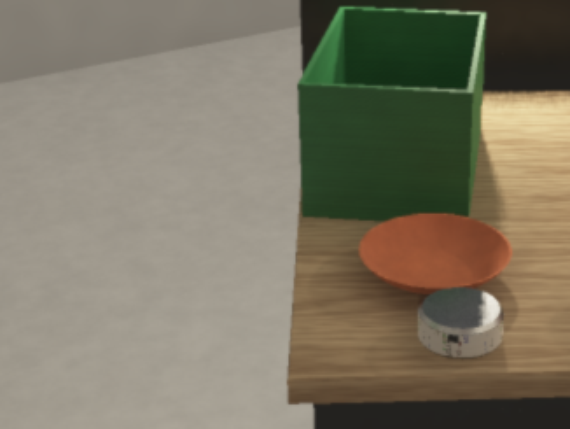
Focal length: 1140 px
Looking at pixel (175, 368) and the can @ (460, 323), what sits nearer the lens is the can @ (460, 323).
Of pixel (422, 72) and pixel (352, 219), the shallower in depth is pixel (352, 219).
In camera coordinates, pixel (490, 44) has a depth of 1.8 m.
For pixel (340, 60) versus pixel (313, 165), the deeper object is pixel (340, 60).
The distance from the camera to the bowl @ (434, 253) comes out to 1.3 m.
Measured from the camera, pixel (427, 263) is 1.3 m away.
